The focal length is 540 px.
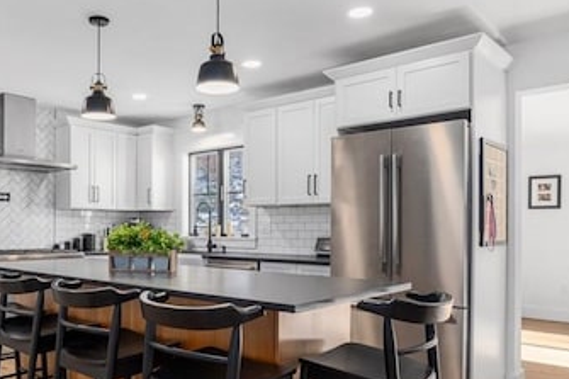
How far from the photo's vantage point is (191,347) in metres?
2.51

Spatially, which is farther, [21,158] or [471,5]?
[21,158]

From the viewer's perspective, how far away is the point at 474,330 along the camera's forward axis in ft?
12.2

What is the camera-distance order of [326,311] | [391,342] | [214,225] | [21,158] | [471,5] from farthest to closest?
1. [214,225]
2. [21,158]
3. [471,5]
4. [326,311]
5. [391,342]

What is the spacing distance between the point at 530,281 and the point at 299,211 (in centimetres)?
406

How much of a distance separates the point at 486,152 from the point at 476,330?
3.90 feet

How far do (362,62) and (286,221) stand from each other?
6.44 feet

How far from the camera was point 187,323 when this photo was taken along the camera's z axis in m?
1.87

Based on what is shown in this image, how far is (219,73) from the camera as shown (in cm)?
284

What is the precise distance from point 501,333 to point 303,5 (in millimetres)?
2709

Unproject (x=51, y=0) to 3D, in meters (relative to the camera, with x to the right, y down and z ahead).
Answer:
(-1.41, -1.14, 3.18)

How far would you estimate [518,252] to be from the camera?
4273mm

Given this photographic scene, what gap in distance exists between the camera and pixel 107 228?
255 inches

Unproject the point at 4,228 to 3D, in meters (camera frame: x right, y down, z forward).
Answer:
(-3.03, 0.42, 5.47)

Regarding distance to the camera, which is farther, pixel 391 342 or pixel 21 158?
pixel 21 158

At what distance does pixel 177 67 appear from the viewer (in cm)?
459

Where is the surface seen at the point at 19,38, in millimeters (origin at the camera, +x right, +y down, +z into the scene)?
(-1912, -1093, 3750)

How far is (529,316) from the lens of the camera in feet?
25.7

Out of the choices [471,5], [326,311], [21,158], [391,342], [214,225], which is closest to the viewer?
[391,342]

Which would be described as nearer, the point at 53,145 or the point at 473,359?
the point at 473,359

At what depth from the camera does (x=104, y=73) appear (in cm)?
468

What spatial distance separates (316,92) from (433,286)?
207cm

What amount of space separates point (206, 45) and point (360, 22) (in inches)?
43.7
